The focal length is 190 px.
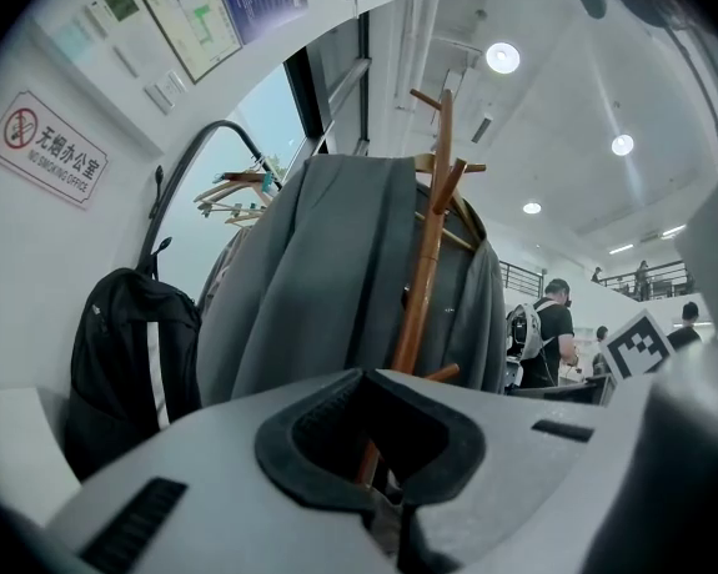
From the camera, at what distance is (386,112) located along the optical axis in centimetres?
269.2

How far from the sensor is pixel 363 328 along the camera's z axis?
278 mm

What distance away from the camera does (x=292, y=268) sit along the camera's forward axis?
25.2 centimetres

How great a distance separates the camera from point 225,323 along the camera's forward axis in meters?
0.23

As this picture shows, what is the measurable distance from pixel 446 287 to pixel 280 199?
32.0 centimetres

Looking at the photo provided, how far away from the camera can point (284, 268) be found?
249 millimetres

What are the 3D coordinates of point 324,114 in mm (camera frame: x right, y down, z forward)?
(-304, -1472, 1245)

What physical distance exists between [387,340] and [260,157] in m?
0.70

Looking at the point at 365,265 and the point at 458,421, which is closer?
the point at 458,421

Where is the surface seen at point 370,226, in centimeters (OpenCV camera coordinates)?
(1.7, -9.2, 27.6)

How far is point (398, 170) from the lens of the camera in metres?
0.30

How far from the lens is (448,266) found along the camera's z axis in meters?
0.33

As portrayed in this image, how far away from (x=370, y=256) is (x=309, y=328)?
0.447 feet

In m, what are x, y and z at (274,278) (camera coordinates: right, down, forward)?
(-0.116, -0.011, 0.246)

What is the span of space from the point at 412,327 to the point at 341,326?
101mm

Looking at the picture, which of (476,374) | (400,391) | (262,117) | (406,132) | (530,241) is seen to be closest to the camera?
(400,391)

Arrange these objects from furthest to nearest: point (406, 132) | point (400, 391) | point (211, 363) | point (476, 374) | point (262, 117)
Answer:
1. point (406, 132)
2. point (262, 117)
3. point (476, 374)
4. point (211, 363)
5. point (400, 391)

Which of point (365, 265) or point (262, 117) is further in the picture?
point (262, 117)

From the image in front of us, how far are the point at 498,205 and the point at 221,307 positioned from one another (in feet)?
22.37

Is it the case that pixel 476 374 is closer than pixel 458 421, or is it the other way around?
pixel 458 421

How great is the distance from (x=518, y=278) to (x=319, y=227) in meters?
6.92

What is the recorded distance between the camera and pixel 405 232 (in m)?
0.29

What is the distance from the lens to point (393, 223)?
0.970 ft
